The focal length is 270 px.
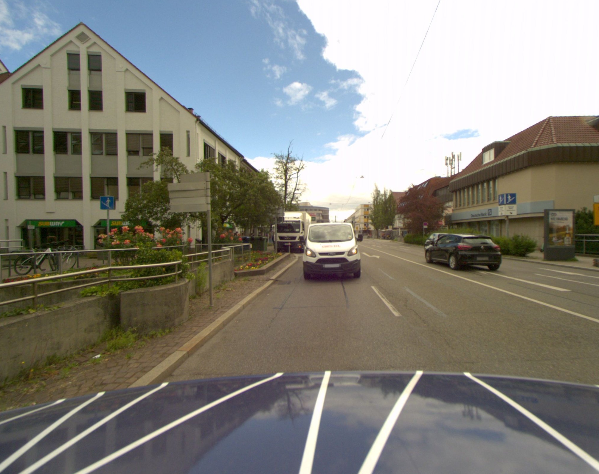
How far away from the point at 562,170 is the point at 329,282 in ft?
73.5

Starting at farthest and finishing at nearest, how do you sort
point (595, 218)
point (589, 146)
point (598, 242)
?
1. point (589, 146)
2. point (598, 242)
3. point (595, 218)

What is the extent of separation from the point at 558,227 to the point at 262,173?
818 inches

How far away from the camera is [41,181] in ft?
72.5

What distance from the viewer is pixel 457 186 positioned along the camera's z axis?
1253 inches

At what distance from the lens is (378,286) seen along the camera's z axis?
8.28 m

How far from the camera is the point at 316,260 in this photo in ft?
28.2

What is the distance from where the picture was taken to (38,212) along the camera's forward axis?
22155 mm

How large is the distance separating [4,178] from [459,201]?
4262cm

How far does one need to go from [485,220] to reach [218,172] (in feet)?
88.0

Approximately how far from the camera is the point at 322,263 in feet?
30.5

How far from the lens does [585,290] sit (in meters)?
6.57

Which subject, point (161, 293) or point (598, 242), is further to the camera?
point (598, 242)

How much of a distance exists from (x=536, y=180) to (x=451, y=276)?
1831 centimetres

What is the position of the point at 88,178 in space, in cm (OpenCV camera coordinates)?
(-1536, -433, 2186)

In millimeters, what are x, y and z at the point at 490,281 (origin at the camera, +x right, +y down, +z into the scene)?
(6345, 1457, 8319)

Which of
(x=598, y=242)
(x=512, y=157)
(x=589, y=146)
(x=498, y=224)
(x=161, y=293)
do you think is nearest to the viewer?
(x=161, y=293)

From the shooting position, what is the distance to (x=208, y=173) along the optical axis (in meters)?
14.2

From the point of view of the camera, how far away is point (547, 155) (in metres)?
18.9

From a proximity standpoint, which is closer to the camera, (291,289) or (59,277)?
(291,289)

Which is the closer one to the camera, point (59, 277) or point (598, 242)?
point (59, 277)

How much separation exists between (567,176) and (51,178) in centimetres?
3879

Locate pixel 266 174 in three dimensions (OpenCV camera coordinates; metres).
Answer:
(-2.66, -5.41, 23.82)
